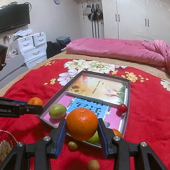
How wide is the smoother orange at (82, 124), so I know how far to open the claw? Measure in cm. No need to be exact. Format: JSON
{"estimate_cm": 4}

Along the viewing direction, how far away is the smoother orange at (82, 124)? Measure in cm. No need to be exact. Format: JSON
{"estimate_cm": 10}

